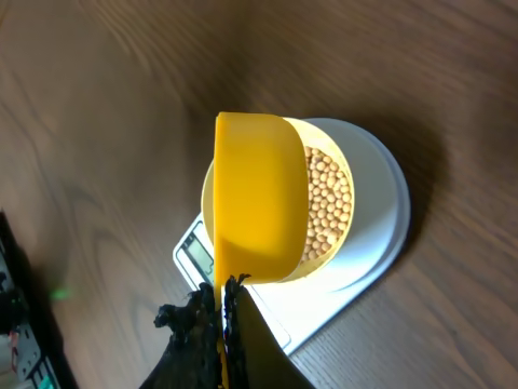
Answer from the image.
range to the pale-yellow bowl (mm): 249
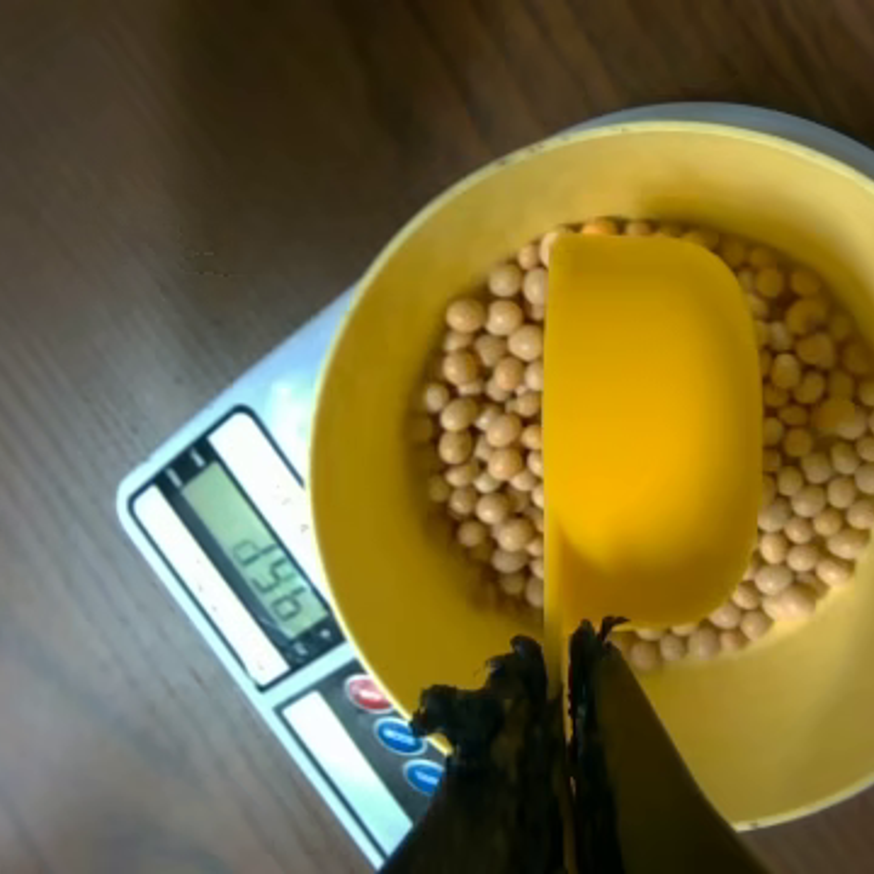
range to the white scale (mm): 215
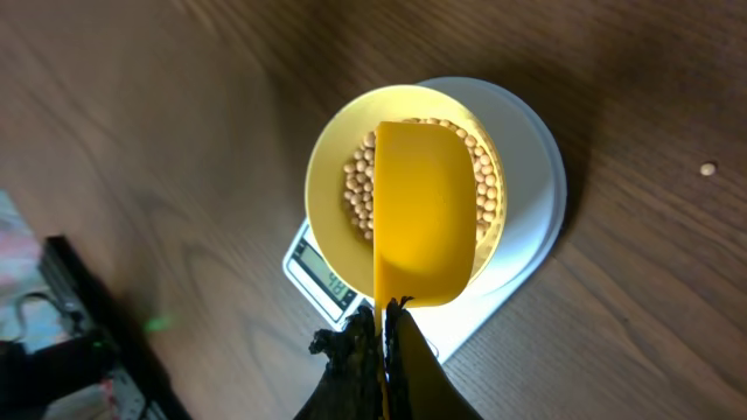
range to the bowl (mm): 213
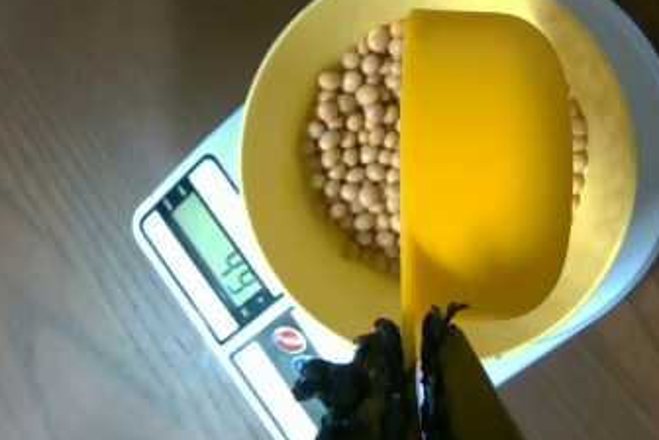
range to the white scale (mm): 281
